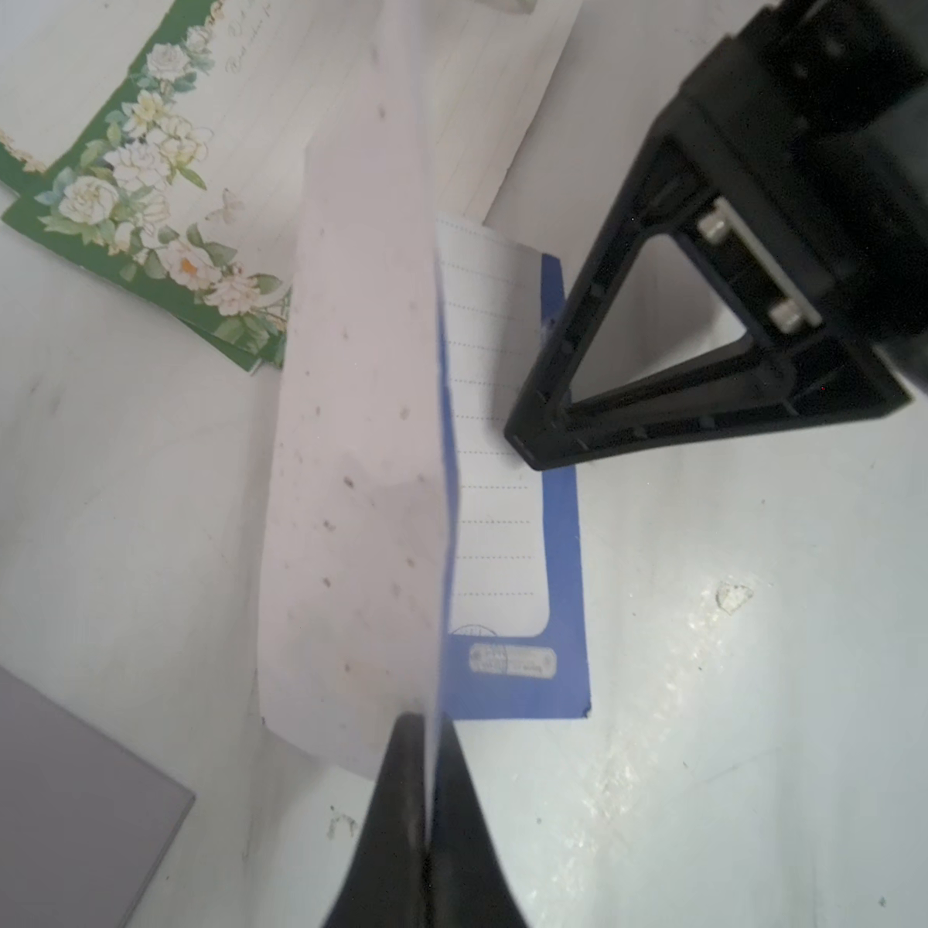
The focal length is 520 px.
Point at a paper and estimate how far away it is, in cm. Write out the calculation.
Location: (489, 268)
Opposite edges: (488, 230), (501, 636)
Span in pixels = sqrt((501 - 488)^2 + (636 - 230)^2) = 406 px
Real span: about 11.5 cm
Distance = focal length * real span / span in pixels = 520 * 11.5 / 406 = 14.7 cm
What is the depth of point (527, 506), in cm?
15.0
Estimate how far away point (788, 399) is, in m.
0.096
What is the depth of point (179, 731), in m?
0.134
